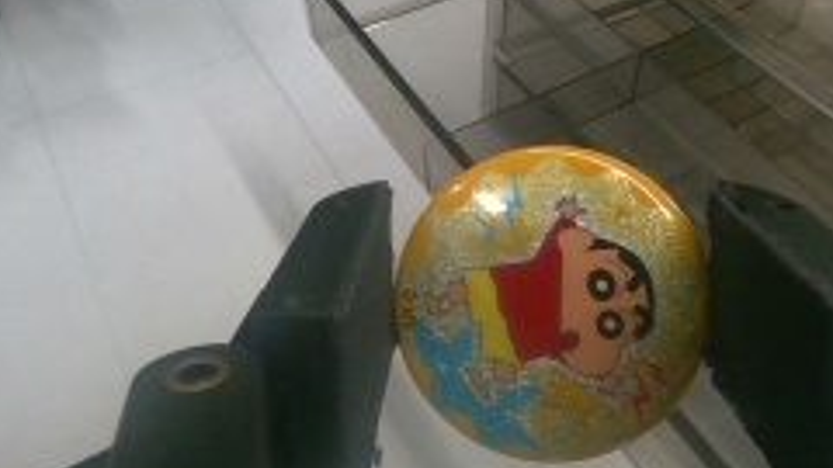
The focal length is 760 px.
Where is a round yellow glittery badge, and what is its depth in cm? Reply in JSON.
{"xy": [550, 286], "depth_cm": 8.5}
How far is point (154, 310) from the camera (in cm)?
24.5
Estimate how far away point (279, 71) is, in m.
0.329
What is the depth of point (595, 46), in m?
0.215
